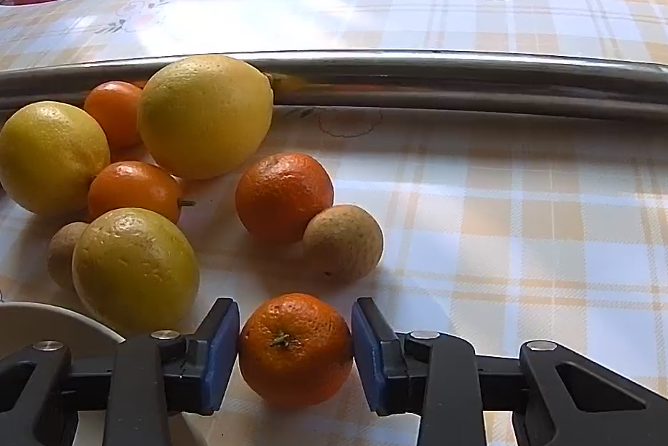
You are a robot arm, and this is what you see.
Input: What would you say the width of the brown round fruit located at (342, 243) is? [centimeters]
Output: 2.8 centimeters
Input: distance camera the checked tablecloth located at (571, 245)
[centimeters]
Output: 18.3 centimeters
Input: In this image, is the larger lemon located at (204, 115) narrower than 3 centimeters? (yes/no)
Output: no
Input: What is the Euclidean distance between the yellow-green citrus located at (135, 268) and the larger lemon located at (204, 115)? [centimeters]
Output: 7.5 centimeters
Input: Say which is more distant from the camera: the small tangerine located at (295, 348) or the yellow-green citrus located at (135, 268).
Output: the yellow-green citrus
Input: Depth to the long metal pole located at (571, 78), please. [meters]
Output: 0.214 meters
